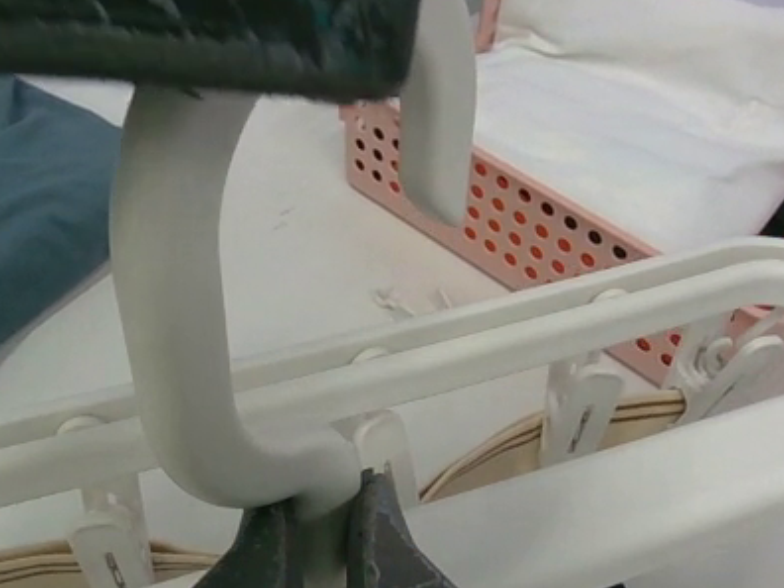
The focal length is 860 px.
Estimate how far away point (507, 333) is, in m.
0.214
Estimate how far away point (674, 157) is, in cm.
47.9
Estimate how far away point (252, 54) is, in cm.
6.6
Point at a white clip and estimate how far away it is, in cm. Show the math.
Location: (105, 537)
Edge pixels: (70, 543), (146, 531)
Span in the image = sqrt((146 - 70)**2 + (543 - 531)**2) = 77 px
Real span ~ 1.8 cm
Distance = focal length * real span / span in the image = 860 * 1.8 / 77 = 20.1 cm
